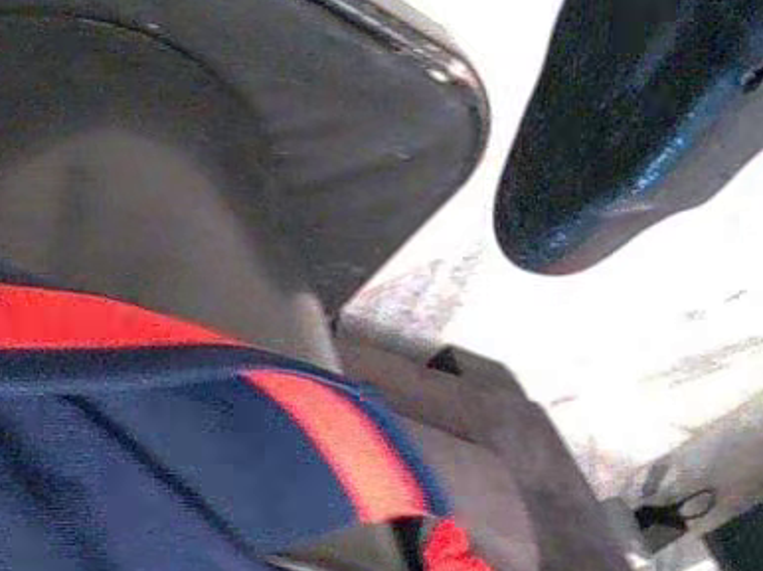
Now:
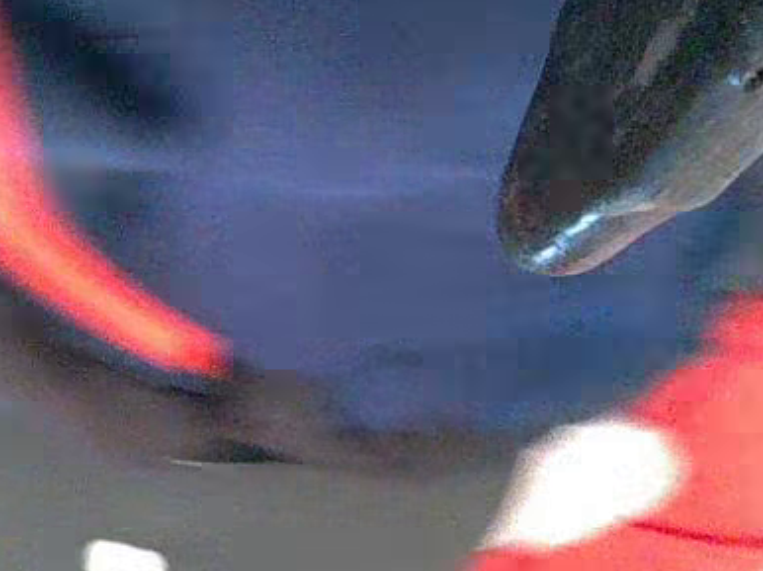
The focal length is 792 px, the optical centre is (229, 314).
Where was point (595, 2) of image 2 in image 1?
on the gripper
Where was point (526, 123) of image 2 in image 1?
on the gripper
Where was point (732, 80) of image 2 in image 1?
on the gripper
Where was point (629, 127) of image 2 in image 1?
on the gripper
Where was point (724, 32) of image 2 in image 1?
on the gripper
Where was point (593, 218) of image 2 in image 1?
on the gripper
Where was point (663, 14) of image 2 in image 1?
on the gripper
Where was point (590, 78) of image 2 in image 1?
on the gripper
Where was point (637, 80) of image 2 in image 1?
on the gripper
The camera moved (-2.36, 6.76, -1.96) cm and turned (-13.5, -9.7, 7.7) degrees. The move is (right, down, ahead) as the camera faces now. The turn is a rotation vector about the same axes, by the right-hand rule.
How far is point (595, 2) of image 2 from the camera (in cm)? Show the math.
In image 1: it moves with the camera, so can't triangulate
Estimated depth ~ 7.8 cm
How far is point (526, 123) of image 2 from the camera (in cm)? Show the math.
In image 1: it moves with the camera, so can't triangulate
Estimated depth ~ 9.5 cm
